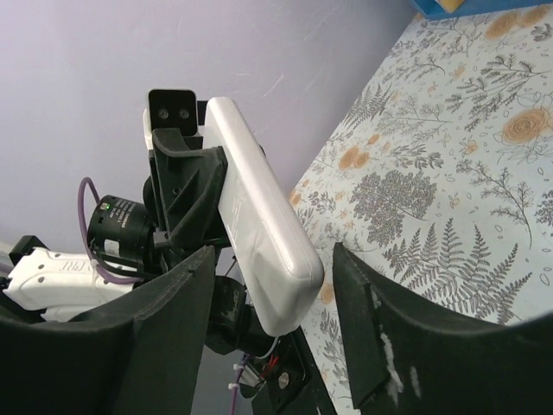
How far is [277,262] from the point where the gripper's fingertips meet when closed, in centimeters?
1.5

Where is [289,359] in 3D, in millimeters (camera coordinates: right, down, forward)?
(16, 193, 441)

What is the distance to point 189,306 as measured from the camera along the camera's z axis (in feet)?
0.348

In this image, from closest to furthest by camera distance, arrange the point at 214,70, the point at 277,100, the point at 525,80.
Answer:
the point at 525,80 → the point at 214,70 → the point at 277,100

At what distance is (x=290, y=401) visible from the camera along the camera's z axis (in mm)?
408

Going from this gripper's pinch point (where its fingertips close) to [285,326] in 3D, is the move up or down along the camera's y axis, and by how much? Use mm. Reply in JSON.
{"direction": "down", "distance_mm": 31}

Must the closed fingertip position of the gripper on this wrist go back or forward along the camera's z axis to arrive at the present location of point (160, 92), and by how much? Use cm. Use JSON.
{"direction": "forward", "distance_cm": 13.8}

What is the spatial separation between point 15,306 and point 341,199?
0.455 metres

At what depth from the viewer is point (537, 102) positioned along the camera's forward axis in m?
0.323

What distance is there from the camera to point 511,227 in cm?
28.6

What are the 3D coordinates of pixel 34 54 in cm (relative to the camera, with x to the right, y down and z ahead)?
(-39.2, -25.4, 54.2)

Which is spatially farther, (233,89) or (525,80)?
(233,89)

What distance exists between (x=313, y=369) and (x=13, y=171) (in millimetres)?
609

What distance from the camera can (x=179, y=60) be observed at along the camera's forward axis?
599 millimetres

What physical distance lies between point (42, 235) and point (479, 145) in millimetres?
746

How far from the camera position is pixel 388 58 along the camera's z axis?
635 millimetres

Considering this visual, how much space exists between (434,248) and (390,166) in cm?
16.0

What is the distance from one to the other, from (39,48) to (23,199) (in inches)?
10.53

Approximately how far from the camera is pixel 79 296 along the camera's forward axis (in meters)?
0.397

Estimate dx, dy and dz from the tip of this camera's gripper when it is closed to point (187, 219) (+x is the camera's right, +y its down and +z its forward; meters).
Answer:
(-0.053, -0.014, 0.059)

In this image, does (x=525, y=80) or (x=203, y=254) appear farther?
(x=525, y=80)

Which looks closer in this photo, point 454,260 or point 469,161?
point 454,260

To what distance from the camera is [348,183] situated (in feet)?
1.764

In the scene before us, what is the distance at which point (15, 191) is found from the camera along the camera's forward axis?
614mm

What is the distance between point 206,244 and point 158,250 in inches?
4.65

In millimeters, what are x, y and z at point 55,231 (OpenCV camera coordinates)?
(-435, 39, 662)

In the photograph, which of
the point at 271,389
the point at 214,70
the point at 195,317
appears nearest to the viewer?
the point at 195,317
